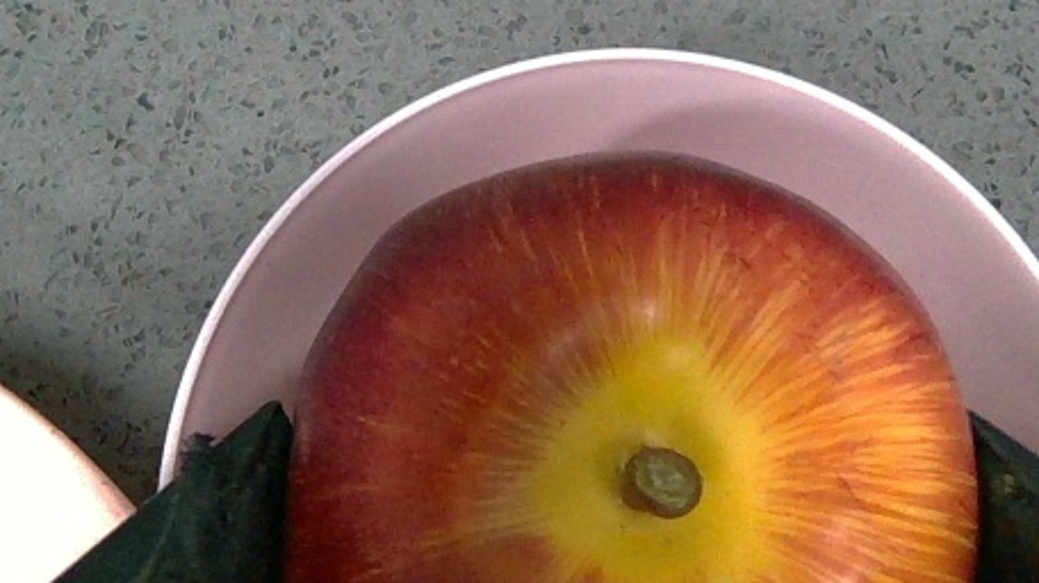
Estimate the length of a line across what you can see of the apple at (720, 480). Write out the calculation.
Real span ≈ 6.5 cm
Edges: (290, 480), (974, 480)
Span in the image = 974 − 290 = 684 px
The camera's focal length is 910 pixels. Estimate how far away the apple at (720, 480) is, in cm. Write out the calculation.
Distance from the camera = focal length × real span ÷ span in the image = 910 × 6.5 ÷ 684 = 8.6 cm
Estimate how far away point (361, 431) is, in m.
0.084
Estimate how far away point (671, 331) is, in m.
0.084
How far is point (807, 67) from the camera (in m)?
0.175
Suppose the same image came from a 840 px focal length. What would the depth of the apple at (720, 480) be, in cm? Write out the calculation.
Distance from the camera = focal length × real span ÷ span in the image = 840 × 6.5 ÷ 684 = 8.0 cm
